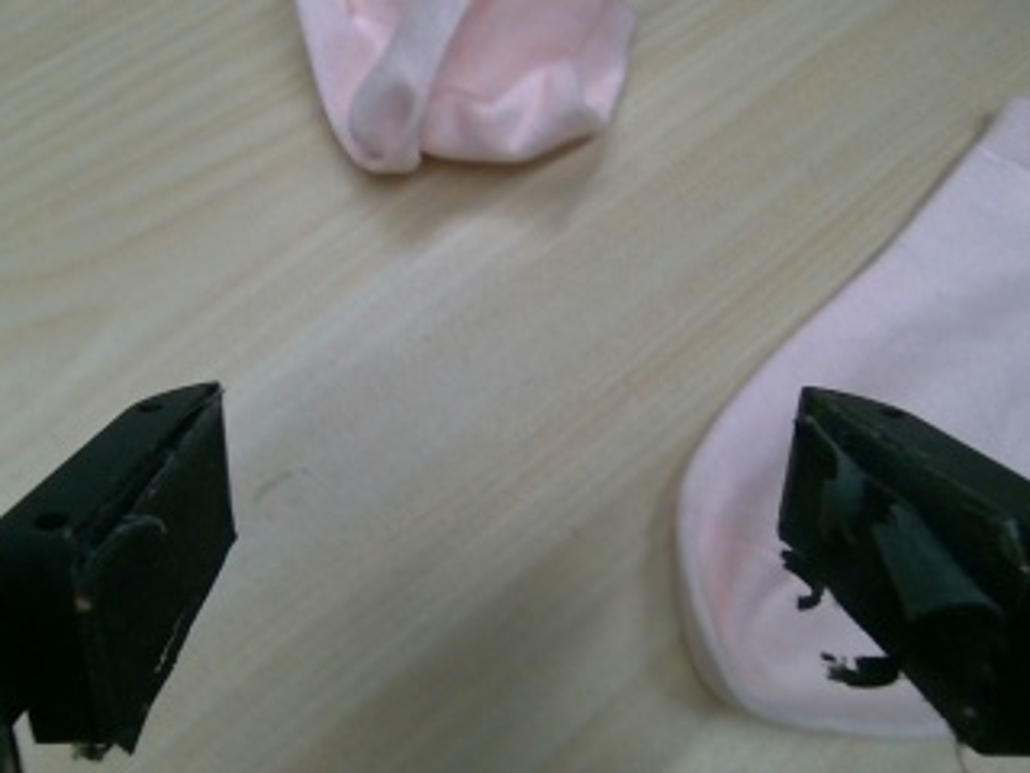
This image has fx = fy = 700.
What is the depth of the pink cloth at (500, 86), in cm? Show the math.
Physical size ~ 7.9 cm
Endpoints: (320, 86), (619, 86)
Apparent size = 619 - 320 = 299 px
Distance from the camera = focal length * physical size / apparent size = 700 * 7.9 / 299 = 18.5 cm
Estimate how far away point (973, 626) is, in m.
0.065
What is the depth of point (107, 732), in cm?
6.4
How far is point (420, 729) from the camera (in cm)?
12.7
